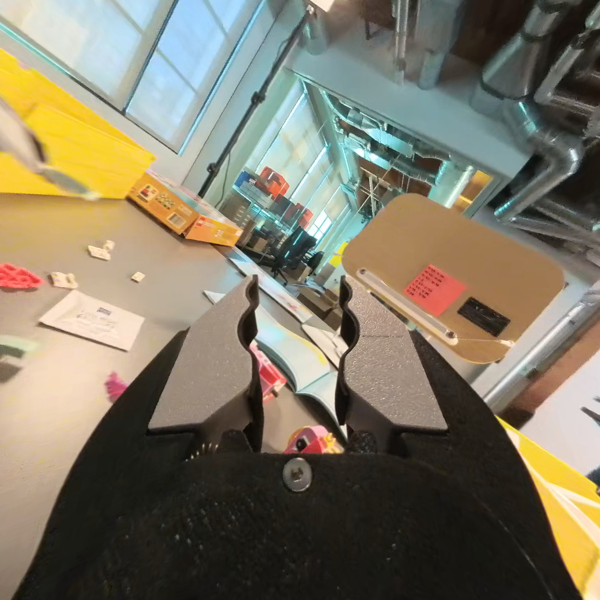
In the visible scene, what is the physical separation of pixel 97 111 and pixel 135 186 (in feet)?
9.284

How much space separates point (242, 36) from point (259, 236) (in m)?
2.533

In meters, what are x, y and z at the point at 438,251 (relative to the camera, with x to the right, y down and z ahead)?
(0.270, -0.094, 0.492)

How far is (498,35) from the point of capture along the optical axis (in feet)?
7.707

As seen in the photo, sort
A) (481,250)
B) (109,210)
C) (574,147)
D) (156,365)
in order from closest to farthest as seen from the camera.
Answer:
(156,365) < (109,210) < (481,250) < (574,147)

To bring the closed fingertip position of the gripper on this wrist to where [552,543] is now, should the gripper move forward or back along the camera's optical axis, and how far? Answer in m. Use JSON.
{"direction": "back", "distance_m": 0.109}

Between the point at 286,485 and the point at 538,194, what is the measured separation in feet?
11.645

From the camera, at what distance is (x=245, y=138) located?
3.465m

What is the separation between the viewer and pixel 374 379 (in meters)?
0.074

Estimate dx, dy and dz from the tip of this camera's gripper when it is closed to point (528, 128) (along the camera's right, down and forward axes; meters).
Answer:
(1.938, -1.439, 1.980)

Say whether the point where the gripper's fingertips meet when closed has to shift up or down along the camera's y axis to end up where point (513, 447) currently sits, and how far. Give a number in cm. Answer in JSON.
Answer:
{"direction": "down", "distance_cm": 4.8}

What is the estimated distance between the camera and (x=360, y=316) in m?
0.100

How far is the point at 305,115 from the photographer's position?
14.796 ft

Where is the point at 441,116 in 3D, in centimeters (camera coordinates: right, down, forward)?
(143.8, -187.0, 255.9)

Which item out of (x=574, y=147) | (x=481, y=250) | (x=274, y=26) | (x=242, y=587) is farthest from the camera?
(x=274, y=26)

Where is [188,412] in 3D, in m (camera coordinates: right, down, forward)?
(-0.029, 0.029, 0.066)

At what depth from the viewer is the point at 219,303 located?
10.8 centimetres

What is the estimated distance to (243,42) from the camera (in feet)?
9.615

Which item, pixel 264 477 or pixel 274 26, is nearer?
pixel 264 477

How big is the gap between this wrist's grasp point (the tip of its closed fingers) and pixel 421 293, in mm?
393

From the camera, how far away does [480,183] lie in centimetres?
359.5

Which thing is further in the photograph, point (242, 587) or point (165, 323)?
point (165, 323)

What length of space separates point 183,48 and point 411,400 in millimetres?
3854

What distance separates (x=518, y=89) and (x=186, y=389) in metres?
3.233

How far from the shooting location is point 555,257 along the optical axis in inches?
128.02

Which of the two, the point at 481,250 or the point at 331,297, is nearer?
the point at 481,250

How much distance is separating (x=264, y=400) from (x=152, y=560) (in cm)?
20.6
